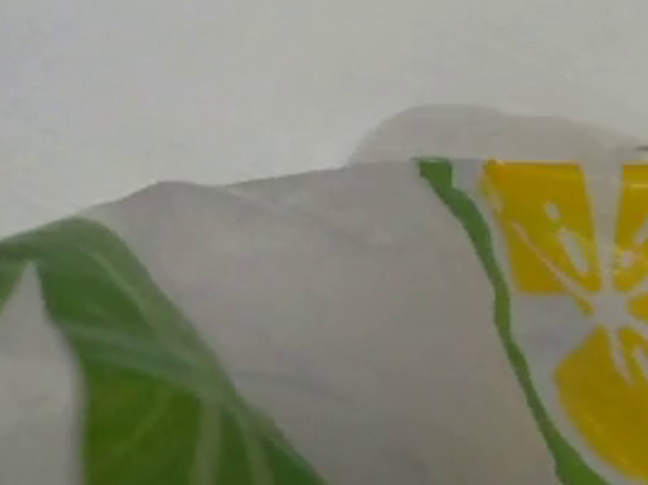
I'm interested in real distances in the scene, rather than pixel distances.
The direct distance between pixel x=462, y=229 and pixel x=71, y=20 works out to 5.1 in.
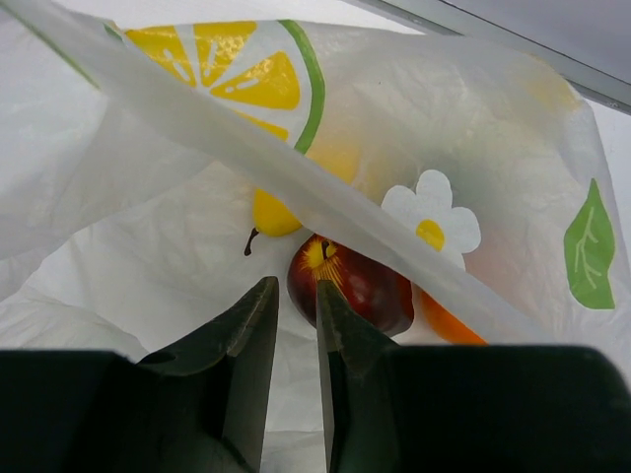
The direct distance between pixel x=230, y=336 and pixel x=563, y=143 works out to 12.0 in.
